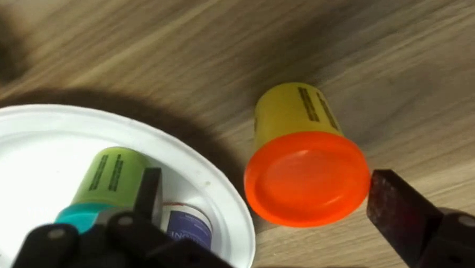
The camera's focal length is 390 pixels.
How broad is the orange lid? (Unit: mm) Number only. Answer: 50
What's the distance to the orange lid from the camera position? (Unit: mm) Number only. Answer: 162
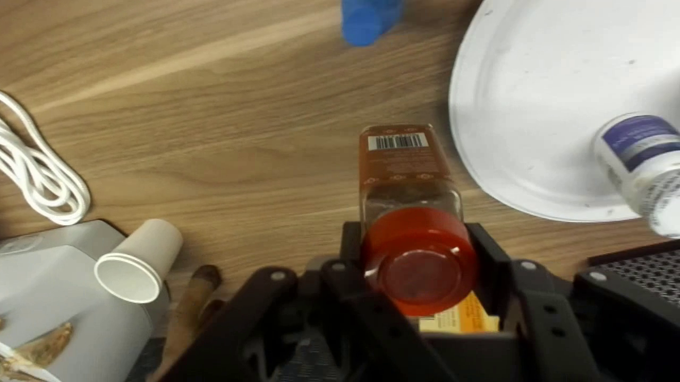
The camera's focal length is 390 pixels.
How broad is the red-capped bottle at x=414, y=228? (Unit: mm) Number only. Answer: 40
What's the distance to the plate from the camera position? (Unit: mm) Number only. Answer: 272
